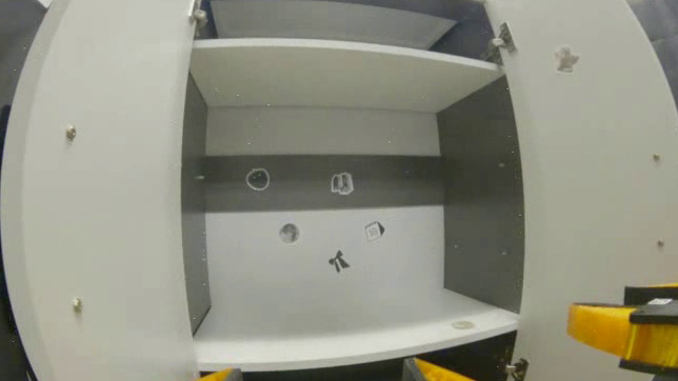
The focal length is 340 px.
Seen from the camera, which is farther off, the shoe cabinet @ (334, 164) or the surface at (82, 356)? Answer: the shoe cabinet @ (334, 164)
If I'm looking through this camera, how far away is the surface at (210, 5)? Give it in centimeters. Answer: 57.9 centimeters
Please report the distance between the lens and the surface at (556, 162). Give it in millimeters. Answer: 440 millimeters
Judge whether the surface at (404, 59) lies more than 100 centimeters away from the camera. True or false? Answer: false
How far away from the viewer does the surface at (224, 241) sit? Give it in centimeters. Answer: 64.2 centimeters
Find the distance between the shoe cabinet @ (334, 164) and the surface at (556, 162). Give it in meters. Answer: 0.431 meters
